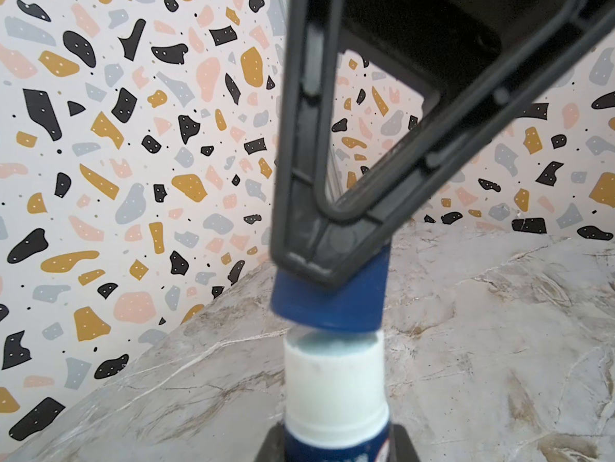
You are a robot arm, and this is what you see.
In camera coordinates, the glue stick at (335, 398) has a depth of 6.9 cm.
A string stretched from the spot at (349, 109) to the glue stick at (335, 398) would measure 76.2 cm.
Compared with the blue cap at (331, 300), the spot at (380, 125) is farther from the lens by 66.6 cm.
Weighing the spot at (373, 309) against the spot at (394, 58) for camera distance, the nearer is the spot at (373, 309).
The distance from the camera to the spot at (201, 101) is 63.9 cm.
